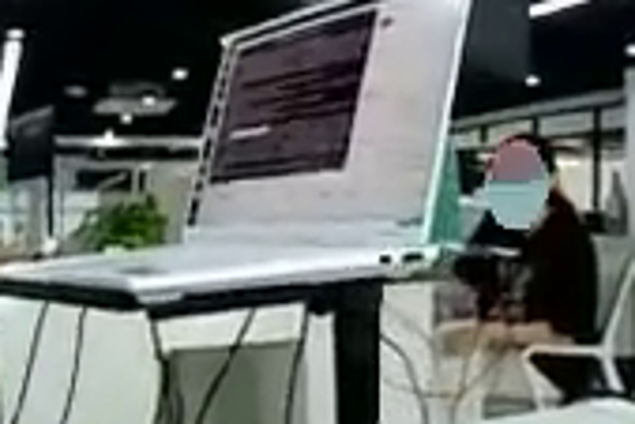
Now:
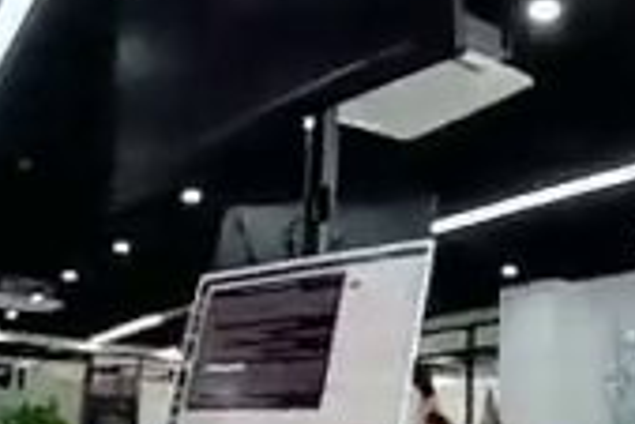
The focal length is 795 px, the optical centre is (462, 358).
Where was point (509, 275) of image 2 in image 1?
[633, 55]
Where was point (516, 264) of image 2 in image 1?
out of view
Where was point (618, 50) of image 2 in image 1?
out of view
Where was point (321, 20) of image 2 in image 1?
out of view
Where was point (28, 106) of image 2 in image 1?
out of view
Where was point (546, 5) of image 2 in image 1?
out of view
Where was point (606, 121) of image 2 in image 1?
out of view
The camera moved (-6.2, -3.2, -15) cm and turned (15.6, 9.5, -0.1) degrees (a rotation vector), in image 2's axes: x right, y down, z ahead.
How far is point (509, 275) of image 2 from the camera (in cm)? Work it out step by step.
Match in image 1: (633, 55)
Lens distortion: too large to triangulate
Estimated depth ~ 612.4 cm
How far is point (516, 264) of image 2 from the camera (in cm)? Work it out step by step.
Match in image 1: out of view, so can't triangulate
Estimated depth ~ 601.0 cm
